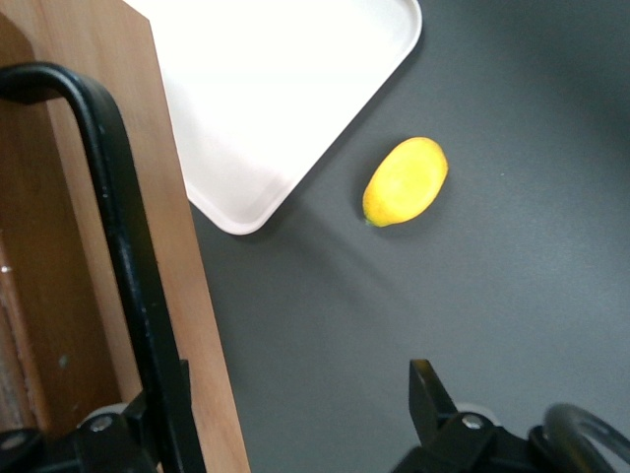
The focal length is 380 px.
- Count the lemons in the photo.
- There is one lemon.
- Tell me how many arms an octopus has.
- An octopus has eight arms.
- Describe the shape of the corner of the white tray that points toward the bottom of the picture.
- Smoothly rounded
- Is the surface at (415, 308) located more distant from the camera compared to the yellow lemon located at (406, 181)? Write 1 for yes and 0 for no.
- 1
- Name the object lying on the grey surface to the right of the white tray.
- It is a yellow lemon.
